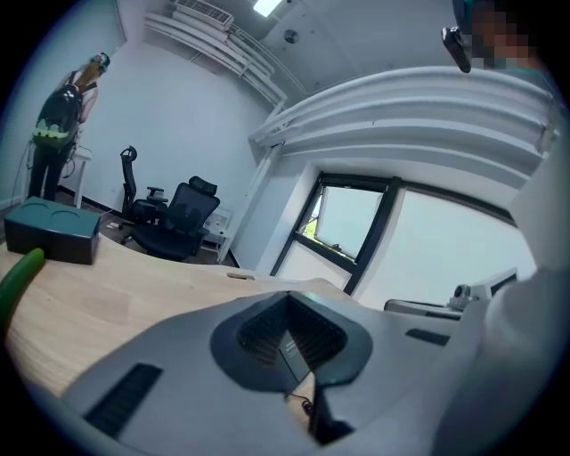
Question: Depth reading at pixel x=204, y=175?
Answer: 1.74 metres.

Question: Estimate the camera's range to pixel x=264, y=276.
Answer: 0.55 metres.

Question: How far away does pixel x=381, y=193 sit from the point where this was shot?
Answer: 1.04 metres.

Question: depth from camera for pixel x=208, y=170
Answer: 1.76 metres.

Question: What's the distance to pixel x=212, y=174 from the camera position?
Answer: 1.80 metres.

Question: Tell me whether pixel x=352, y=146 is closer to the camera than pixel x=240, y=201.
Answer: Yes.

